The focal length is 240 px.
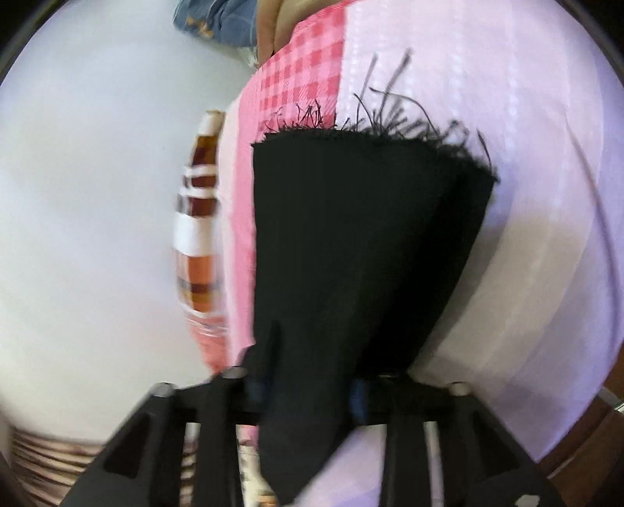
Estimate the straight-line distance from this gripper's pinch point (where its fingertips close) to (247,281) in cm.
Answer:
23.2

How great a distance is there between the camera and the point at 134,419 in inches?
1.90

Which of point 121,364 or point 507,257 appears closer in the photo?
point 507,257

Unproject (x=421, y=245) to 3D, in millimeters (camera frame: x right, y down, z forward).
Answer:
(35, -6, 71)

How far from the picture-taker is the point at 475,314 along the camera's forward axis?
6.6 centimetres

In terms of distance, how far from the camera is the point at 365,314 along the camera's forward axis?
0.083 meters

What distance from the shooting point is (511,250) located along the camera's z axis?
0.173 ft

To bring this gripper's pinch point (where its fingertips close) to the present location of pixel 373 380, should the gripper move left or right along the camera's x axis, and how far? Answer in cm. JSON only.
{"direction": "right", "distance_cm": 2.2}

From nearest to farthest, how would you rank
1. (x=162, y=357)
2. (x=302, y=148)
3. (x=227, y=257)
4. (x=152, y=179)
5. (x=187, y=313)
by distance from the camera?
(x=302, y=148)
(x=227, y=257)
(x=152, y=179)
(x=187, y=313)
(x=162, y=357)

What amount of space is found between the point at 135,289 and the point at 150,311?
0.103m

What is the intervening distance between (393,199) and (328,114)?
8.1 cm

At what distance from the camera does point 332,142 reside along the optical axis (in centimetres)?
9.9

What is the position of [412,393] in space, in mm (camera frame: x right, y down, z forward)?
(34, 44, 67)

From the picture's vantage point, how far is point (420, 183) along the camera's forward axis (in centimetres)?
6.3

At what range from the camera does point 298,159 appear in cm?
12.2

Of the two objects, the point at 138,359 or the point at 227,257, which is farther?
the point at 138,359

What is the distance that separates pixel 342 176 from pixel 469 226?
0.053m

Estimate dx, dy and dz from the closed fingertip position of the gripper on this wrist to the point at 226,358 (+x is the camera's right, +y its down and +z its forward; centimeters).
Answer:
(-29.4, 28.8, 62.3)

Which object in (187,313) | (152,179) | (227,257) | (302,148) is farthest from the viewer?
(187,313)

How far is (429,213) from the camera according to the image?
2.54 inches

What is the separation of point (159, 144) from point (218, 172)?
0.831ft

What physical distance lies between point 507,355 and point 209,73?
32.94 inches

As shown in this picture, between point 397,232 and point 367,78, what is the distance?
7.9cm

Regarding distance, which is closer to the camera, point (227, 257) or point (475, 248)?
point (475, 248)

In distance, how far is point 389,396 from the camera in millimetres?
70

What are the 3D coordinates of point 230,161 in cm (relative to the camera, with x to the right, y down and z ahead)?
(-14.5, -18.6, 39.0)

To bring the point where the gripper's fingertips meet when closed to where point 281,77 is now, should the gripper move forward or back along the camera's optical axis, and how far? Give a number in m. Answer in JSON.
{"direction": "forward", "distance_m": 0.035}
